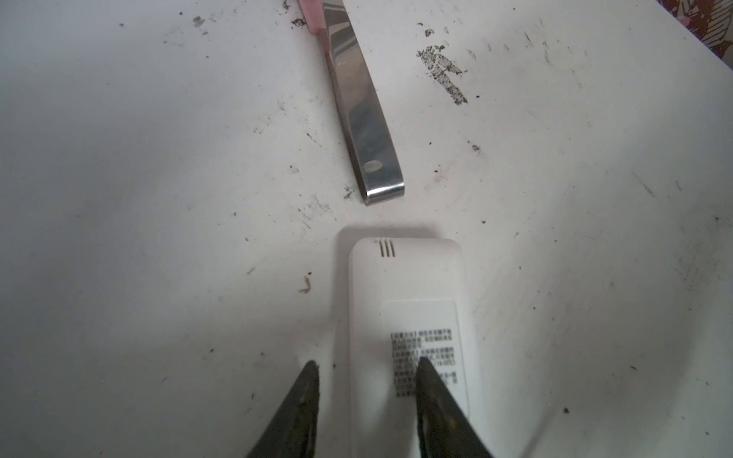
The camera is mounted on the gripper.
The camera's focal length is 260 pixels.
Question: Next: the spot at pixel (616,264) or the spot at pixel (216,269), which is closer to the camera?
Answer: From the camera's viewpoint, the closer of the spot at pixel (616,264) and the spot at pixel (216,269) is the spot at pixel (216,269).

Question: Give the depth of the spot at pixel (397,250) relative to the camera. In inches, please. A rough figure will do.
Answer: Along the camera's viewing axis, the spot at pixel (397,250) is 4 in out.

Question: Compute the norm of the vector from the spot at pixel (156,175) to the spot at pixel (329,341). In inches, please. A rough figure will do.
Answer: Measured in 3D, the distance from the spot at pixel (156,175) to the spot at pixel (329,341) is 4 in.

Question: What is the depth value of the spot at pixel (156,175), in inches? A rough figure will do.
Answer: From the look of it, the spot at pixel (156,175) is 5 in from the camera.

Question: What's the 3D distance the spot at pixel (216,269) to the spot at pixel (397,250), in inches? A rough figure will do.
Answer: The segment joining the spot at pixel (216,269) and the spot at pixel (397,250) has a length of 3 in.

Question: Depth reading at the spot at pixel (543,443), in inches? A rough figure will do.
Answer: The distance between the lens and the spot at pixel (543,443) is 5 in.

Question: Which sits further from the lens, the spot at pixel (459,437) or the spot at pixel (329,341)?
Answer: Of the spot at pixel (329,341) and the spot at pixel (459,437), the one farther from the camera is the spot at pixel (329,341).

